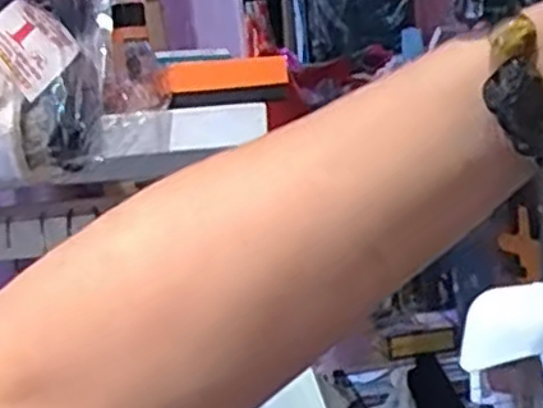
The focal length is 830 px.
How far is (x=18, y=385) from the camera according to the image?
0.277 m

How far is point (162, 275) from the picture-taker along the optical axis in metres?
0.272

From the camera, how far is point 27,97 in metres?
0.482

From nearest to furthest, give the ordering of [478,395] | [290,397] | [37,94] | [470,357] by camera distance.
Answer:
[470,357], [37,94], [290,397], [478,395]

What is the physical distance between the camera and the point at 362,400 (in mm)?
2402

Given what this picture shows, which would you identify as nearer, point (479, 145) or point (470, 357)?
point (479, 145)

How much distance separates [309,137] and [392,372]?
224.2 cm

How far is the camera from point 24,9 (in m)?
0.505

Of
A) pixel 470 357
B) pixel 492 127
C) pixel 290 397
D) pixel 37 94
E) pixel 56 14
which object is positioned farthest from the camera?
pixel 290 397

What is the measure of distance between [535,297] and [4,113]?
11.73 inches

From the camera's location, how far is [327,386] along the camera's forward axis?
2345 millimetres

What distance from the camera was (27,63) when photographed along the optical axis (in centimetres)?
48.4

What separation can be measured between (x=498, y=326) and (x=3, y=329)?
24.4 cm

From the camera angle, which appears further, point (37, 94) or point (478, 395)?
point (478, 395)

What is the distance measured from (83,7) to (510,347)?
33.7cm

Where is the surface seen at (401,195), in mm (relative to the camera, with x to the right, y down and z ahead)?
(42, -3, 274)

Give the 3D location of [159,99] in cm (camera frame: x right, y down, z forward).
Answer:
(-7.9, -7.4, 57.9)

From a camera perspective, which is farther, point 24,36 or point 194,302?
point 24,36

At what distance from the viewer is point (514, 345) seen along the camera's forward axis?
41.1 centimetres

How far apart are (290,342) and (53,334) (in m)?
0.081

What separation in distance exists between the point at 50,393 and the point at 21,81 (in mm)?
259

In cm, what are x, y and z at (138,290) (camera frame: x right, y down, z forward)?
(-4.4, 2.9, 27.3)

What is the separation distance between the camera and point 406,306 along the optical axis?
7.832ft
